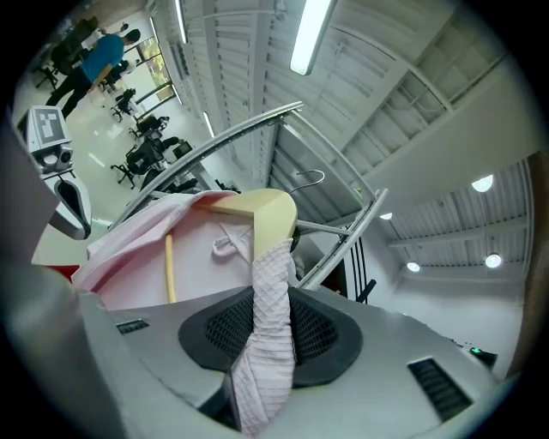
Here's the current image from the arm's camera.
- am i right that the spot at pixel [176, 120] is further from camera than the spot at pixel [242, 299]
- Yes
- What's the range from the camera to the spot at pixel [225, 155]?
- Roughly 5071 millimeters
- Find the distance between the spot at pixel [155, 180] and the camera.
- Roughly 381 millimeters
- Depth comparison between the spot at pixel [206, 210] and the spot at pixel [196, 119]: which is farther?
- The spot at pixel [196, 119]
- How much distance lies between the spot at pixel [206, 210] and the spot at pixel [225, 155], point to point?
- Roughly 5888 millimeters
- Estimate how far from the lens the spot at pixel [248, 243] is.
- Roughly 131 millimeters
